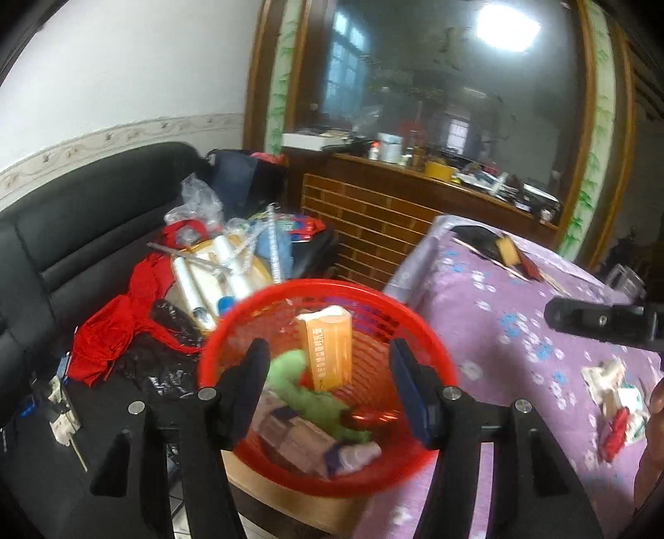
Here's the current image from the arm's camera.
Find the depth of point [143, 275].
Approximately 26.0 inches.
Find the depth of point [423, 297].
Approximately 15.2 inches.
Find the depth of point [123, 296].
Approximately 24.7 inches.
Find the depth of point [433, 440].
Approximately 2.5 inches.
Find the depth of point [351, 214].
Approximately 40.2 inches.
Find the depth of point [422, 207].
Approximately 34.0 inches.
